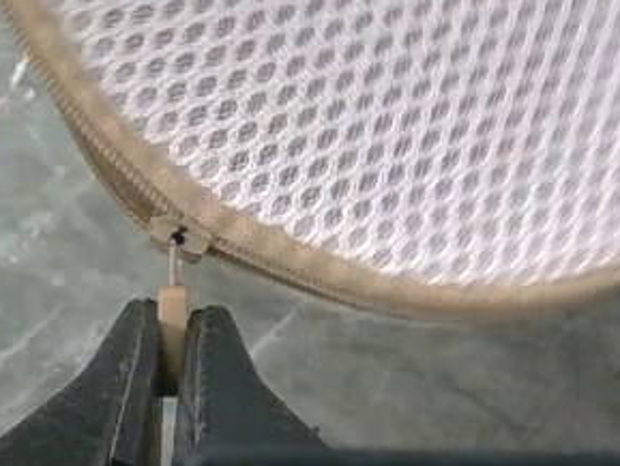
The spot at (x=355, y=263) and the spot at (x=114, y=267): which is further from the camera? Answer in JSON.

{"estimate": "spot at (x=114, y=267)"}

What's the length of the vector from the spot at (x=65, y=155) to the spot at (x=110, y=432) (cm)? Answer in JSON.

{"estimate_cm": 22.7}

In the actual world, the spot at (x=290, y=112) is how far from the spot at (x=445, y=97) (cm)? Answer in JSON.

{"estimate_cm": 2.5}

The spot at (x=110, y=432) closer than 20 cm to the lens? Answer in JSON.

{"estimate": true}

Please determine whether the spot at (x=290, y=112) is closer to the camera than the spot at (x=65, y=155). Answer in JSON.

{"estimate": true}

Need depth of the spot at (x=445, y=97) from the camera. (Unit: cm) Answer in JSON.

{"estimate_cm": 14.9}

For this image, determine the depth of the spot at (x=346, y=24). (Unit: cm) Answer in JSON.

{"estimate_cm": 14.6}

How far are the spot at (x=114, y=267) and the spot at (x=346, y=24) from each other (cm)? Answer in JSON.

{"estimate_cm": 16.4}

